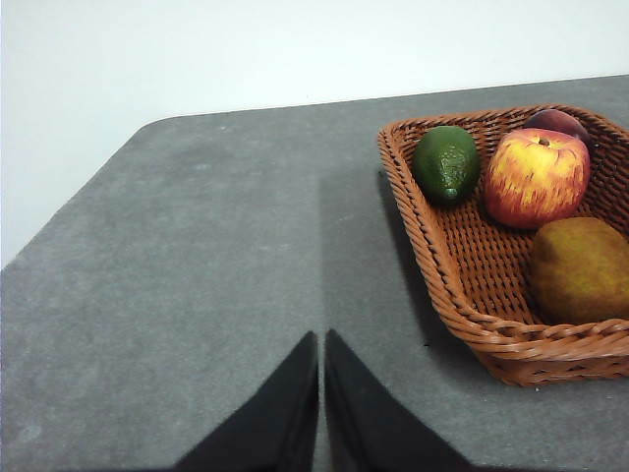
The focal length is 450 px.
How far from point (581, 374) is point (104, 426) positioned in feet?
0.82

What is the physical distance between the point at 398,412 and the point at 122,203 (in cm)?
45.2

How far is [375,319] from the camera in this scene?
29.3 centimetres

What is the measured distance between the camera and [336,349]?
10.9 cm

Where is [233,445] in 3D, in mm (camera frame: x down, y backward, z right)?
(34, -72, -14)

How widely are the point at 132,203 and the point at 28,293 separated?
0.15 m

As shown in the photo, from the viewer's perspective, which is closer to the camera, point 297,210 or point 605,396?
point 605,396

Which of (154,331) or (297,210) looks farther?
(297,210)

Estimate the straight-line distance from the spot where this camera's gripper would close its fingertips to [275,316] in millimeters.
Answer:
185

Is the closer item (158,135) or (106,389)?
(106,389)

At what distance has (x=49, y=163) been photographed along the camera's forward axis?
0.74 metres

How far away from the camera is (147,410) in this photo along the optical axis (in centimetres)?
24.8

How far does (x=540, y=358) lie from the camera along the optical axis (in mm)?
189

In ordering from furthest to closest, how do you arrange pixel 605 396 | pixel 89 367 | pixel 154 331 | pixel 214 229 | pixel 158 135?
1. pixel 158 135
2. pixel 214 229
3. pixel 154 331
4. pixel 89 367
5. pixel 605 396

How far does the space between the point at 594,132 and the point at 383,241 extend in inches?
7.99

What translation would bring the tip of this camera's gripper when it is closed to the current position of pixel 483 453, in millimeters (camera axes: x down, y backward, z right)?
(73, -89, 75)

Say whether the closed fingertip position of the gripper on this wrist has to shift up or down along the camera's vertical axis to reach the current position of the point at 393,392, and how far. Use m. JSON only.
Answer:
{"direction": "down", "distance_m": 0.056}

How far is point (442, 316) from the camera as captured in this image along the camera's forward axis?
0.687ft

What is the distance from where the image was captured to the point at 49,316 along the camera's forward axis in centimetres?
32.3

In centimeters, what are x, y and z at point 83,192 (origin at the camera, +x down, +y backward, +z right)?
(-4.9, -49.8, -26.5)

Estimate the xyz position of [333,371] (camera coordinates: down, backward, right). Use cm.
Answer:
(3.0, -9.8, 0.3)

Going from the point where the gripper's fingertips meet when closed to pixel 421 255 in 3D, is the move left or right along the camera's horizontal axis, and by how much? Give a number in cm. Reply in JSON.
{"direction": "right", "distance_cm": 5.4}

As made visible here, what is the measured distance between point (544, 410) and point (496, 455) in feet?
0.13

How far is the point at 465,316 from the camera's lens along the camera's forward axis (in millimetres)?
204

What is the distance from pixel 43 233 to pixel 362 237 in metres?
0.30

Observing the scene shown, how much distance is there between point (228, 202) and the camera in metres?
0.45

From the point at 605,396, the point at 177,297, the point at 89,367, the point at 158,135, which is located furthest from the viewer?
the point at 158,135
